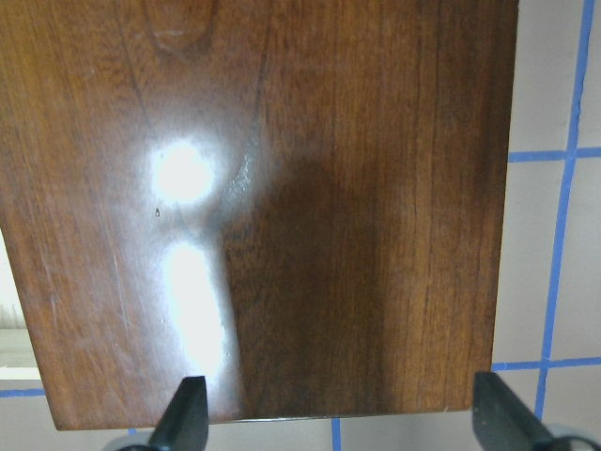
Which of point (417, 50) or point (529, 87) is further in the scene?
point (529, 87)

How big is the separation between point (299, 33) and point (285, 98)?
0.029 m

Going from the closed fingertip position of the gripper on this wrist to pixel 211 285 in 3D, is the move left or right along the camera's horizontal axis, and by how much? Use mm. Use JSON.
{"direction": "left", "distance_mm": 61}

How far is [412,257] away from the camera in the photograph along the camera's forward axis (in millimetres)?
229

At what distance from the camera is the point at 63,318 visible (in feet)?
0.776

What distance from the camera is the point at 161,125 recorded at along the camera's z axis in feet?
0.681

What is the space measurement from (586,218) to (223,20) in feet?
1.390

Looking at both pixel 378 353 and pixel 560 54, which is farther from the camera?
pixel 560 54

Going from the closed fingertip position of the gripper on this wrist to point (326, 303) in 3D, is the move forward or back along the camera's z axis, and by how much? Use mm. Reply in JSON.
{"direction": "forward", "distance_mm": 76}

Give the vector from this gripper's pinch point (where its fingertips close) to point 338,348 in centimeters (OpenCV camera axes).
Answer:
(0.8, 1.0, 8.4)

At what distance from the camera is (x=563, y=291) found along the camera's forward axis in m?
0.472

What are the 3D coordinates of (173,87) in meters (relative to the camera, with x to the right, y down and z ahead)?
(-0.060, -0.065, 0.203)

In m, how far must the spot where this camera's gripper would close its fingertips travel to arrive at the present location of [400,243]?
0.091

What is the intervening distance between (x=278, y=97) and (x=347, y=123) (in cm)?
3.5

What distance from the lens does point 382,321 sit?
24.0 centimetres

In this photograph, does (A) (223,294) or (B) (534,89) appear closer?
(A) (223,294)

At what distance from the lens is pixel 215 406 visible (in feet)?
0.838

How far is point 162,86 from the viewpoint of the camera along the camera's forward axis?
20.3cm

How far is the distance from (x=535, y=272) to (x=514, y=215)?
7.0cm

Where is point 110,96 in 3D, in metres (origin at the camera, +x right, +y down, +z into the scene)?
(-0.090, -0.061, 0.203)

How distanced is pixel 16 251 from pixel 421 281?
21.2cm

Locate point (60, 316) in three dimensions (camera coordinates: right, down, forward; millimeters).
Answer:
(-132, 48, 236)

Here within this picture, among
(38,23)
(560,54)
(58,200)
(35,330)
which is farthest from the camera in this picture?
(560,54)

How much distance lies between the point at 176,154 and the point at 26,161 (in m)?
0.073

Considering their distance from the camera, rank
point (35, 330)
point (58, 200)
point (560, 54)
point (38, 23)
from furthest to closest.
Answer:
point (560, 54) → point (35, 330) → point (58, 200) → point (38, 23)

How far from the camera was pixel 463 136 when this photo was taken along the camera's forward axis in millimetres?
210

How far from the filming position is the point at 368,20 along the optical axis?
0.640ft
